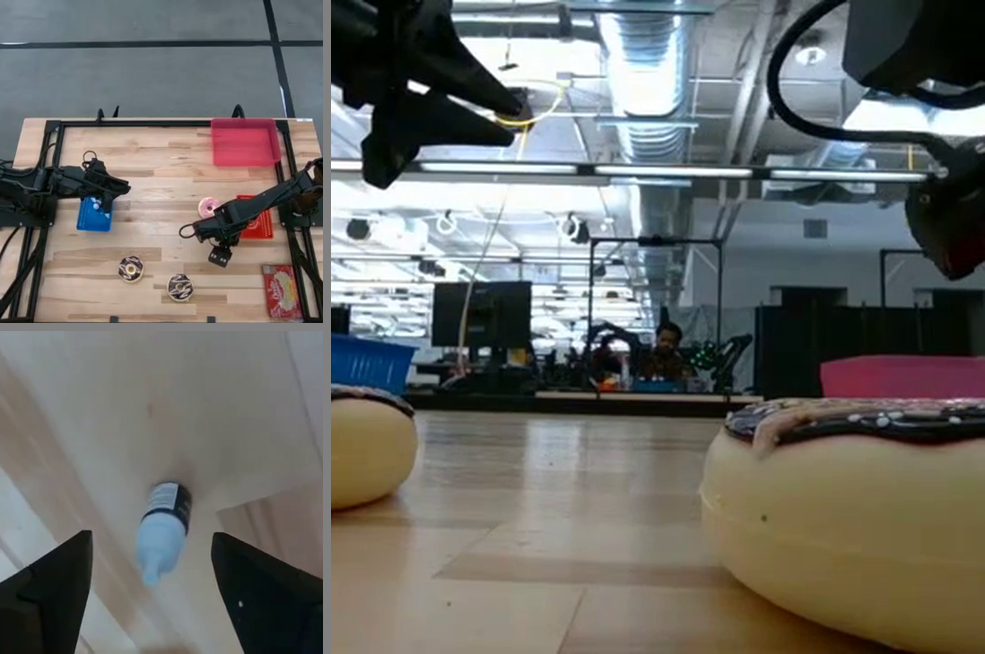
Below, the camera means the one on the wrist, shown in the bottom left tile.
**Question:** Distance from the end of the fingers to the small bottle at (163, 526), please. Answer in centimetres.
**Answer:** 1.1 cm.

